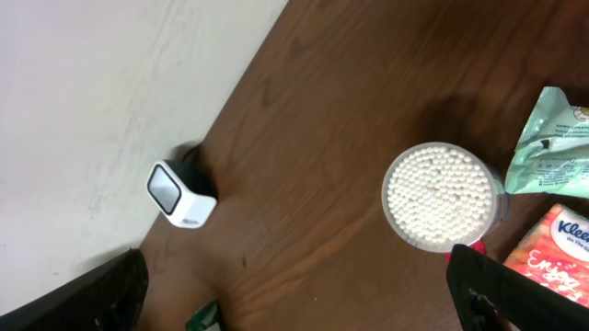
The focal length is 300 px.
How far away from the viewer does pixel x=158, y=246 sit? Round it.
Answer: 73 centimeters
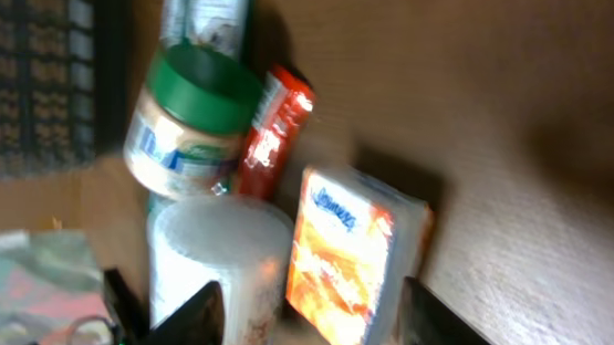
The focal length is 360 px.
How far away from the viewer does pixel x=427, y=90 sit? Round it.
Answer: 15 centimeters
